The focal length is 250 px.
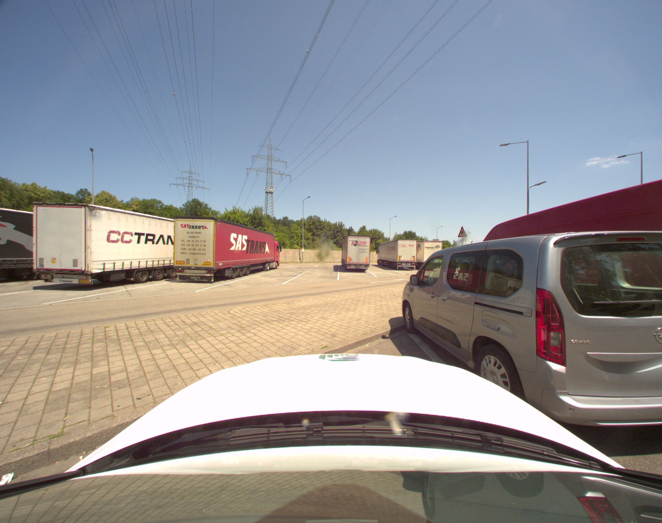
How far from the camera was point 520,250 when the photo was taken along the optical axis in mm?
2318

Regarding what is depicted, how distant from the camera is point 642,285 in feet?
7.04

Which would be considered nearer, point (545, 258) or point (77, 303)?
point (545, 258)

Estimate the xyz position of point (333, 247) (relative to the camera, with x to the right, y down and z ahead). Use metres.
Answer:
(-0.49, -2.97, 58.07)

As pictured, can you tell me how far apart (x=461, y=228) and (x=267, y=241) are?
707 inches

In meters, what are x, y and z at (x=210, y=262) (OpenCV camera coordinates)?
(-7.69, 0.15, 15.23)

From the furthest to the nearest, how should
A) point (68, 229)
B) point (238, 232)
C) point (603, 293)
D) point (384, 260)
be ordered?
point (384, 260) > point (238, 232) > point (68, 229) > point (603, 293)

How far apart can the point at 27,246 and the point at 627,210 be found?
79.8ft

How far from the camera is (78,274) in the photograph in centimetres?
1293

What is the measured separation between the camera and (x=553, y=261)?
217 centimetres

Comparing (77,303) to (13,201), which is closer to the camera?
(77,303)

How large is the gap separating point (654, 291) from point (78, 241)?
56.9 ft

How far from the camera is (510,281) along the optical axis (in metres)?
2.45

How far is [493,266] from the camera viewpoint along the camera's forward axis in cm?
298

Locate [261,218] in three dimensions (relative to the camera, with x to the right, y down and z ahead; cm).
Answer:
(-1380, -770, 4617)

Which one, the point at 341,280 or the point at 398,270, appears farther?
the point at 398,270

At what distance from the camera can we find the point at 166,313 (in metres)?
6.91

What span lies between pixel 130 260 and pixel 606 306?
17910 mm

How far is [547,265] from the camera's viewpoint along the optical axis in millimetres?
2117

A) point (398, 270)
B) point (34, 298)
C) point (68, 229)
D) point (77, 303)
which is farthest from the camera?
point (398, 270)

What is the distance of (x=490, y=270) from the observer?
293 centimetres

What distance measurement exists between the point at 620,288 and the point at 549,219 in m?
3.16

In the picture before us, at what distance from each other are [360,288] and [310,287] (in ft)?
9.51
